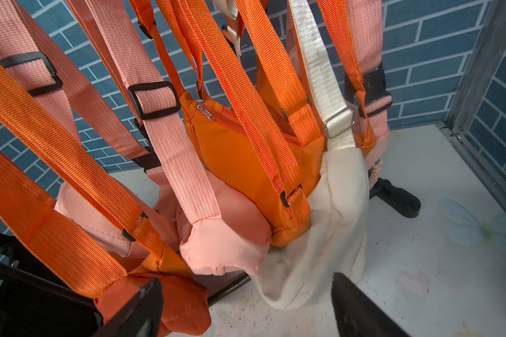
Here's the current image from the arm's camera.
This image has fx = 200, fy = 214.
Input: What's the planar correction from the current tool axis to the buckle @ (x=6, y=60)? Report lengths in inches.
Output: Move the gripper 6.6 in left and 3.5 in up.
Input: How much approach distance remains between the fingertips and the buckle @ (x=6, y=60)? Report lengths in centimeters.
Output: I'd say 9.5 cm.
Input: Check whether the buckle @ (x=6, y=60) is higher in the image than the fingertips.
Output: Yes.
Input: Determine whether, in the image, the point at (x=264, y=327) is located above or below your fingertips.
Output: The point at (x=264, y=327) appears below the fingertips in the image.
